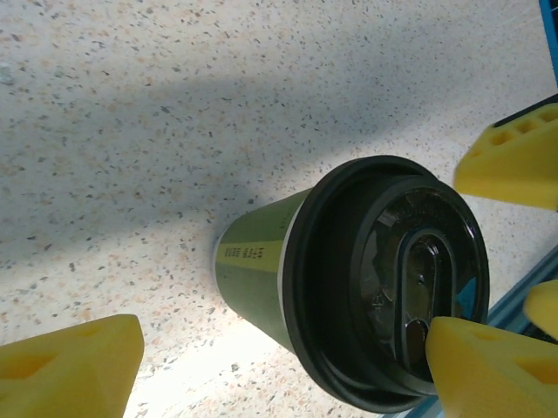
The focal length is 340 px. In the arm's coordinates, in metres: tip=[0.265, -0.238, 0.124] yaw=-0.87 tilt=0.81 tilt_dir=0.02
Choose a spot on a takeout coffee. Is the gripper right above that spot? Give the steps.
Takeout coffee: at (258, 274)
Going straight down, the gripper lands at: (172, 291)
Gap right in the image ≈ 0.011 m
Gap up in the image ≈ 0.013 m
Image right, in the arm's axes = (cos(yaw), sin(yaw)) = (cos(-0.87), sin(-0.87)) = (0.645, -0.764)
Image up, in the arm's axes = (-sin(yaw), cos(yaw)) = (0.764, 0.645)
Move = gap right · image right + gap up · image up = 0.011 · (0.645, -0.764) + 0.013 · (0.764, 0.645) = (0.017, 0.000) m
New position = tip + move = (0.265, -0.238) + (0.017, 0.000) = (0.282, -0.238) m
Length of the move = √(0.017² + 0.000²) = 0.017 m
Lined up (within 0.02 m)? 0.017 < 0.02, so yes
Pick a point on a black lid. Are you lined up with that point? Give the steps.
Black lid: at (383, 279)
Going straight down, the gripper lands at: (172, 291)
Gap right in the image ≈ 0.031 m
Gap up in the image ≈ 0.014 m
Image right, in the arm's axes = (cos(yaw), sin(yaw)) = (cos(-0.87), sin(-0.87)) = (0.645, -0.764)
Image up, in the arm's axes = (-sin(yaw), cos(yaw)) = (0.764, 0.645)
Move = gap right · image right + gap up · image up = 0.031 · (0.645, -0.764) + 0.014 · (0.764, 0.645) = (0.031, -0.015) m
New position = tip + move = (0.265, -0.238) + (0.031, -0.015) = (0.296, -0.253) m
Length of the move = √(0.031² + (-0.015)²) = 0.034 m
Lined up (within 0.02 m)? 0.034 ≥ 0.02, so no
